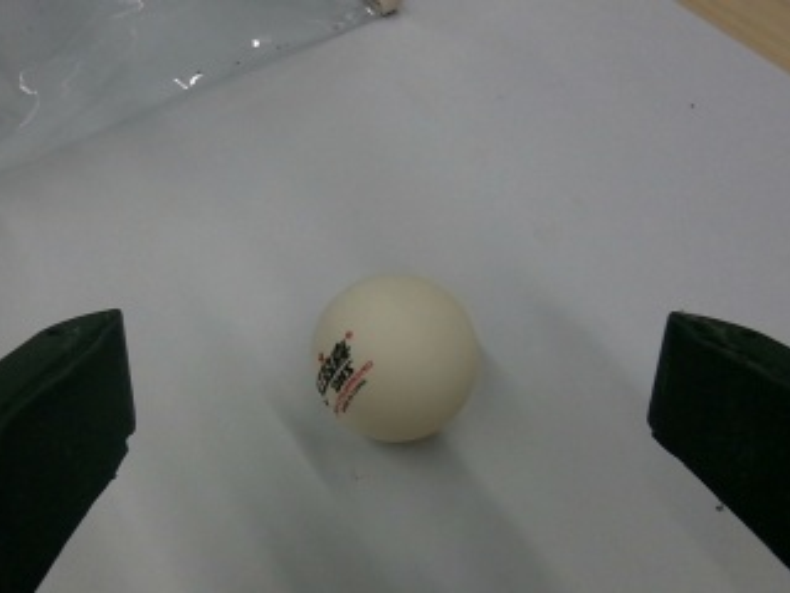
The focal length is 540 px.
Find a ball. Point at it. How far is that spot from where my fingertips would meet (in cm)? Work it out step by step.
Where the fingertips would meet: pixel (387, 327), depth ~ 11.2 cm
Ball: pixel (393, 359), depth ~ 11.1 cm
Forward = object depth - fingertip depth = 11.1 - 11.2 = -0.1 cm
Right of the fingertips ~ 0.1 cm
Down from the fingertips ~ 0.7 cm
Distance = sqrt(forward**2 + right**2 + down**2) = sqrt((-0.1)**2 + 0.1**2 + 0.7**2) = 0.7 cm
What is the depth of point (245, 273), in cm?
16.1
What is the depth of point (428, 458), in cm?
13.6
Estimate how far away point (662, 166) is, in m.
0.188
